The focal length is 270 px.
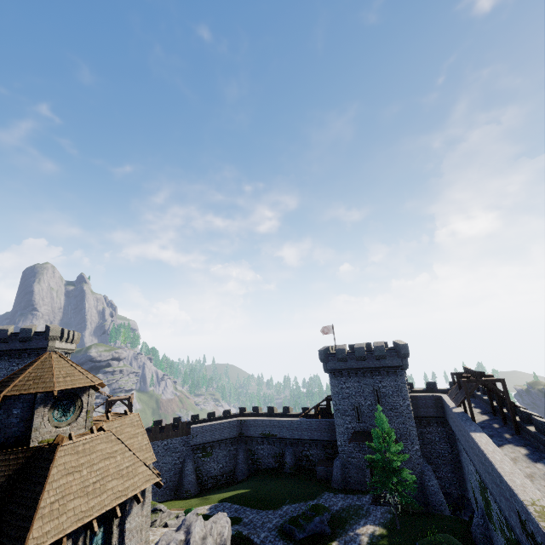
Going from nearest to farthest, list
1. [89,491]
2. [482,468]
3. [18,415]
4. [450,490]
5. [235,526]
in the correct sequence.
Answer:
[89,491] < [18,415] < [482,468] < [235,526] < [450,490]

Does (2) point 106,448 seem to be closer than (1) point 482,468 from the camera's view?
Yes

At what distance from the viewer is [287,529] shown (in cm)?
2630

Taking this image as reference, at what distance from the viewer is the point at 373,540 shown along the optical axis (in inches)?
972

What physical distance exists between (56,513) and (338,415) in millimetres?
32185

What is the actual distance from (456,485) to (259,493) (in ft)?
78.5

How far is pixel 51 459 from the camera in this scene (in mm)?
13922

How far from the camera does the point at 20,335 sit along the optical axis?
3581cm

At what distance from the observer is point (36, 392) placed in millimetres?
15562

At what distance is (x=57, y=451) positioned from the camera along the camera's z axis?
46.3ft

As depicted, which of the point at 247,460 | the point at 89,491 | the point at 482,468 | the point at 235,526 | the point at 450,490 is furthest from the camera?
the point at 247,460

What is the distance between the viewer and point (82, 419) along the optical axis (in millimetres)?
17578

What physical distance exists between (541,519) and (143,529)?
19.6 m

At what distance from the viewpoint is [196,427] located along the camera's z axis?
4338 centimetres

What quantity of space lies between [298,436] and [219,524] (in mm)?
24761

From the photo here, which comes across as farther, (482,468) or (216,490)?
(216,490)

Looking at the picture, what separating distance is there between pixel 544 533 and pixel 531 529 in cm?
177

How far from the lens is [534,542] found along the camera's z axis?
1116cm

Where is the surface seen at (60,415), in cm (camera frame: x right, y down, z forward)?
(-1300, 876, 1673)

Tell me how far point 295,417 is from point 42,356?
3901 centimetres

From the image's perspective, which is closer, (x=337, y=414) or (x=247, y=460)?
(x=337, y=414)

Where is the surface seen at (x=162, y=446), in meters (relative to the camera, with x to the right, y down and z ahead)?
(-16.79, 26.52, 41.50)

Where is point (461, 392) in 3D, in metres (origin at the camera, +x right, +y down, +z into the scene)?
(17.64, 11.27, 25.48)
